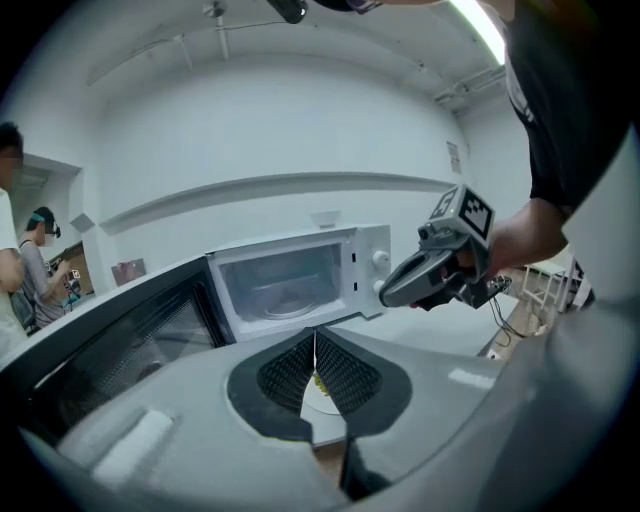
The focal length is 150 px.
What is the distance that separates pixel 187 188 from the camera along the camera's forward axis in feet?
3.295

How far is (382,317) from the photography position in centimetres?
39.2

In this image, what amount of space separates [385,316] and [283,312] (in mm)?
291

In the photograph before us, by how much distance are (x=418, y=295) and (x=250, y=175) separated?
1.398 m

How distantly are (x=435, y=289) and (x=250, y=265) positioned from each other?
0.586 meters

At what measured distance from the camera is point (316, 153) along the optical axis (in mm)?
1256

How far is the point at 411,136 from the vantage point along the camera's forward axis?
1514 millimetres

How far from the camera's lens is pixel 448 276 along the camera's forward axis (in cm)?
14.9

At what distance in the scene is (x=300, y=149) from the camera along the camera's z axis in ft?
3.969

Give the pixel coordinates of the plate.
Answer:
(320, 393)

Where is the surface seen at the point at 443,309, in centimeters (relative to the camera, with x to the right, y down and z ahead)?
(37.3, 17.2, 35.6)

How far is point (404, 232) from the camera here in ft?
5.955

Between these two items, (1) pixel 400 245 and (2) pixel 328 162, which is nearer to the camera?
(2) pixel 328 162

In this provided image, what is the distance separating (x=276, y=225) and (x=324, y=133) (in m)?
1.016

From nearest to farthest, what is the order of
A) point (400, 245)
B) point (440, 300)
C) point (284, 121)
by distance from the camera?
point (440, 300)
point (284, 121)
point (400, 245)

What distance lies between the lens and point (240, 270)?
1.735 feet

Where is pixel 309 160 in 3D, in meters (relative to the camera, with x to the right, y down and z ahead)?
(-0.079, -0.836, 1.253)

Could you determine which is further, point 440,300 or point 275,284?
point 275,284
